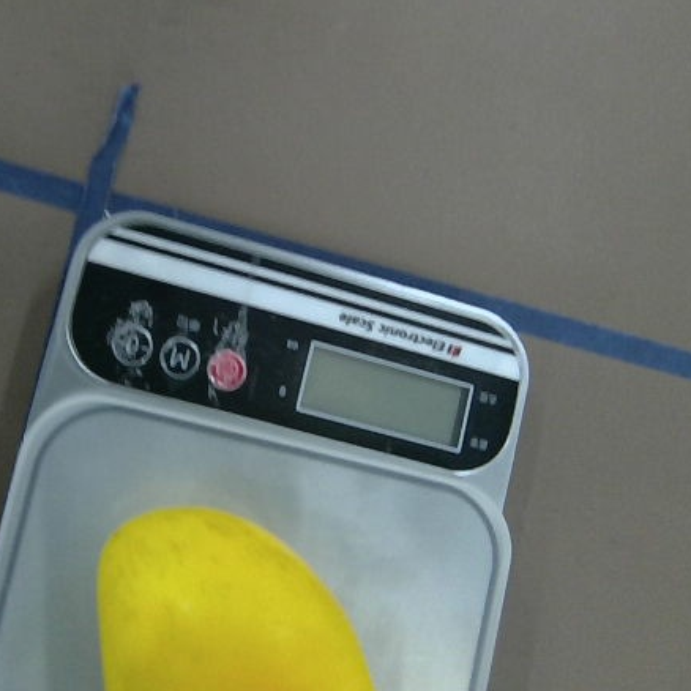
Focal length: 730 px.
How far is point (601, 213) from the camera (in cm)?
26.2
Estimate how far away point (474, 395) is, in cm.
22.9
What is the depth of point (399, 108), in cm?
25.2
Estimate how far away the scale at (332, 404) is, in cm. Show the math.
Actual size ≈ 15.2 cm
Edges: (18, 455), (505, 578)
Size in pixels = √((505 - 18)² + (578 - 455)²) = 502 px
Depth = focal length × actual size / size in pixels = 730 × 15.2 / 502 = 22.1 cm
